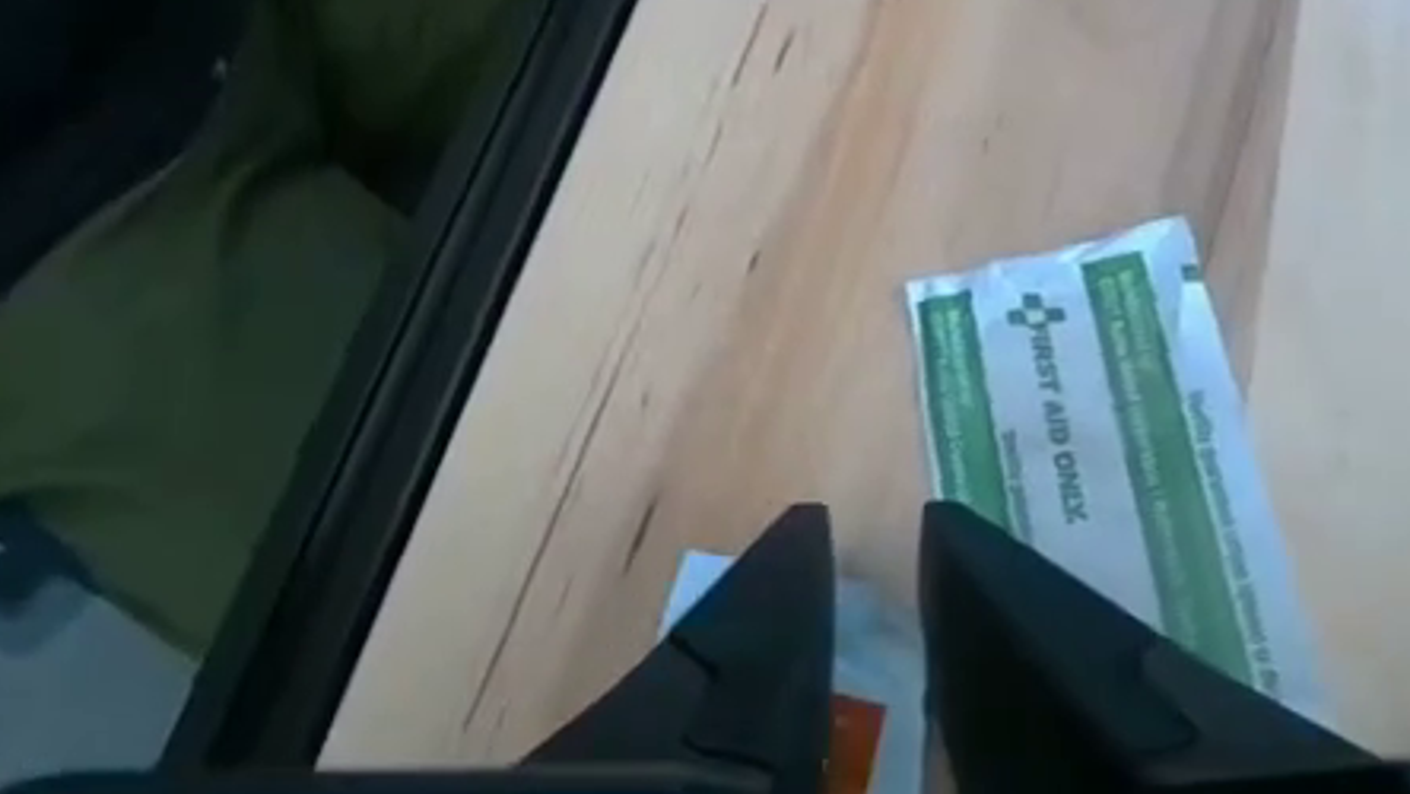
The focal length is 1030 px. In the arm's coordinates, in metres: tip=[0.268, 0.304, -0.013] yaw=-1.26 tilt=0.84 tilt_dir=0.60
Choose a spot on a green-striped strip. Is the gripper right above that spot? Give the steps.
Green-striped strip: pixel (1198, 614)
Spot straight below the gripper: (889, 537)
Error right in the image ≈ 0.029 m
Error up in the image ≈ -0.010 m
Image right, in the arm's axes = (cos(yaw), sin(yaw)) = (cos(-1.26), sin(-1.26)) = (0.306, -0.952)
Image up, in the arm's axes = (-sin(yaw), cos(yaw)) = (0.952, 0.306)
Move = error right · image right + error up · image up = 0.029 · (0.306, -0.952) + (-0.010) · (0.952, 0.306) = (-0.001, -0.031) m
Target = tip + move = (0.268, 0.304) + (-0.001, -0.031) = (0.267, 0.273) m
Length of the move = √((-0.001)² + (-0.031)²) = 0.031 m
Lined up (within 0.02 m)? 0.031 ≥ 0.02, so no
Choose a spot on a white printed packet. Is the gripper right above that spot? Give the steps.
White printed packet: pixel (1078, 392)
Spot straight below the gripper: (889, 537)
Error right in the image ≈ 0.021 m
Error up in the image ≈ 0.013 m
Image right, in the arm's axes = (cos(yaw), sin(yaw)) = (cos(-1.26), sin(-1.26)) = (0.306, -0.952)
Image up, in the arm's axes = (-sin(yaw), cos(yaw)) = (0.952, 0.306)
Move = error right · image right + error up · image up = 0.021 · (0.306, -0.952) + 0.013 · (0.952, 0.306) = (0.019, -0.016) m
Target = tip + move = (0.268, 0.304) + (0.019, -0.016) = (0.287, 0.288) m
Length of the move = √(0.019² + (-0.016)²) = 0.025 m
Lined up (within 0.02 m)? 0.025 ≥ 0.02, so no
